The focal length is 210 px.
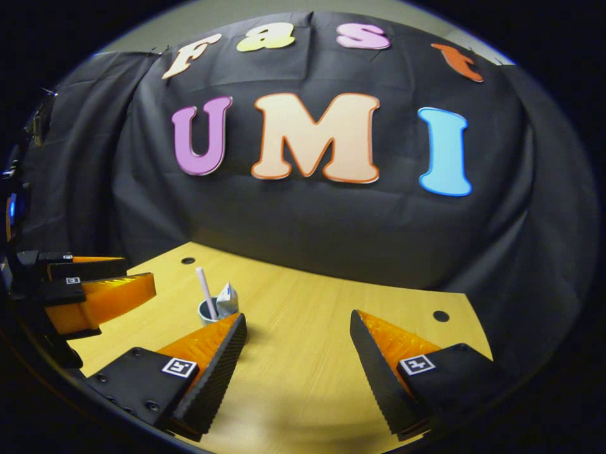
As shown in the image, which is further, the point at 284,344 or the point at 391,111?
the point at 391,111

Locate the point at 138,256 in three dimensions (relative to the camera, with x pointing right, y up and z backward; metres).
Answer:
(-0.920, -0.179, -0.846)

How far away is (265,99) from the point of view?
0.510 metres

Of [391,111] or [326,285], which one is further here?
[326,285]

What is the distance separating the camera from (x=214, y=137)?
566 millimetres

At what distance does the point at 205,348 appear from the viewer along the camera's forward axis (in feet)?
0.271

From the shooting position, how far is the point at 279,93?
0.492m

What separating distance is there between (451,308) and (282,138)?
80.9cm

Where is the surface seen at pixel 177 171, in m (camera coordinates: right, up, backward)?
(-0.503, 0.256, -0.673)

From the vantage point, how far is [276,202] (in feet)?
2.099

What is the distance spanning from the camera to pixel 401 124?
47.5cm

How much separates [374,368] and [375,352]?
0.011m

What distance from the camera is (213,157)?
600 millimetres

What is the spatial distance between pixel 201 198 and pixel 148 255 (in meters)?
0.557

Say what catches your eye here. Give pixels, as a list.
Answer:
- toothbrush (205, 289)

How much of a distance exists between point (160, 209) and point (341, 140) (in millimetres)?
804

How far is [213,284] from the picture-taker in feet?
1.899

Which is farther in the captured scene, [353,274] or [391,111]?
[353,274]
